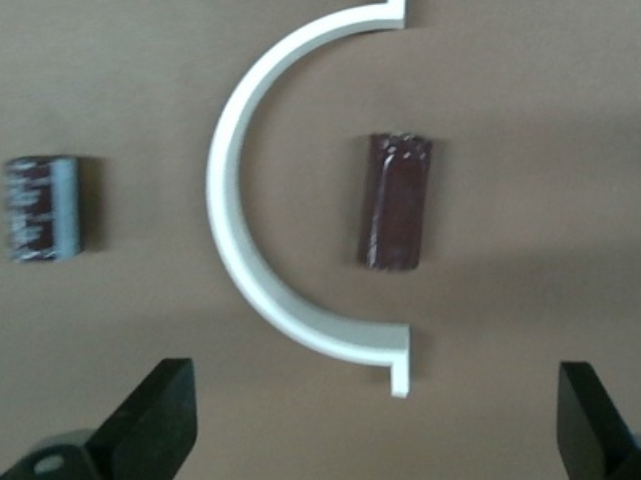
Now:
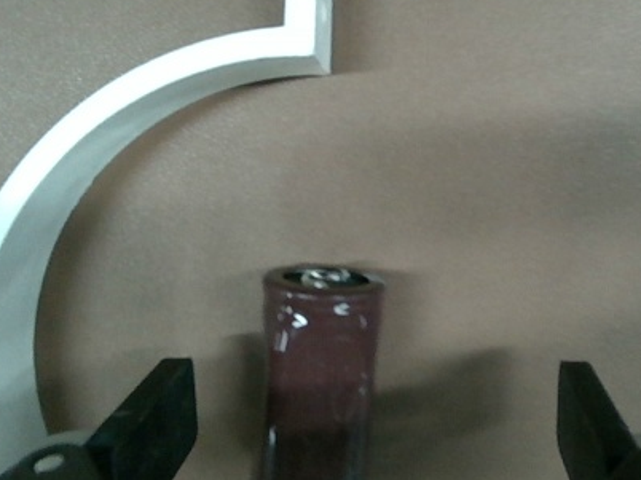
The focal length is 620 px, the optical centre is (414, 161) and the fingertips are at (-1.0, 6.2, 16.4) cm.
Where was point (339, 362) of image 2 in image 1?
[411, 176]
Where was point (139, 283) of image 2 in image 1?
[297, 139]
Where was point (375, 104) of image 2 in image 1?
[428, 45]
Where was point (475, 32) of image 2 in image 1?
[484, 7]
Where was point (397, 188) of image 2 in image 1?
[439, 92]
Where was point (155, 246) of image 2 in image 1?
[306, 120]
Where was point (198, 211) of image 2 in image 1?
[328, 101]
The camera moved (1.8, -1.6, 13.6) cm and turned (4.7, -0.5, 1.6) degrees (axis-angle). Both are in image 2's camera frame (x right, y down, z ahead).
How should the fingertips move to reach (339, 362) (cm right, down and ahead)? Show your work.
Same point in image 1: (411, 176)
Lens distortion: small
With the camera's turn undone = (411, 176) rotated by (-4.7, 0.5, -1.6) degrees = (418, 227)
Disparity in y = 227 - 362 = -135 px
Pixels from centre = 227 - 161 = 66 px
Depth = (focal length * move down - pixels from centre * move ahead) / disparity = (620 * (-1.6) - 66 * 13.6) / (-135) = (-992 - 897.6) / (-135) = -1889.6 / (-135) = 14.0 cm
Right of the camera = (x - centre x) * depth / focal length = (339 - 414) * 14.0 / 620 = -1.7 cm
Down from the camera = (y - centre y) * depth / focal length = (362 - 161) * 14.0 / 620 = 4.5 cm
Offset = (right, down, depth) - fingertips = (-1.7, 4.5, 14.0) - (-1.0, 6.2, 16.4) = (-0.7, -1.7, -2.4) cm
Would closing now pinch that exact spot? no
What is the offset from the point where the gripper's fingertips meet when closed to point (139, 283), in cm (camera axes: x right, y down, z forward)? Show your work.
Same point in image 1: (297, 139)
Lens distortion: small
With the camera's turn undone = (297, 139) rotated by (-4.7, 0.5, -1.6) degrees = (303, 193)
Disparity in x = 303 - 139 = 164 px
Pixels from centre = 303 - 414 = -111 px
Depth = (focal length * move right - pixels from centre * move ahead) / disparity = (620 * 1.8 - (-111) * 13.6) / 164 = (1116 - (-1509.6)) / 164 = 2625.6 / 164 = 16.0 cm
Right of the camera = (x - centre x) * depth / focal length = (139 - 414) * 16.0 / 620 = -7.1 cm
Down from the camera = (y - centre y) * depth / focal length = (283 - 161) * 16.0 / 620 = 3.1 cm
Offset = (right, down, depth) - fingertips = (-7.1, 3.1, 16.0) - (-1.0, 6.2, 16.4) = (-6.1, -3.1, -0.4) cm
Would closing now pinch that exact spot? no
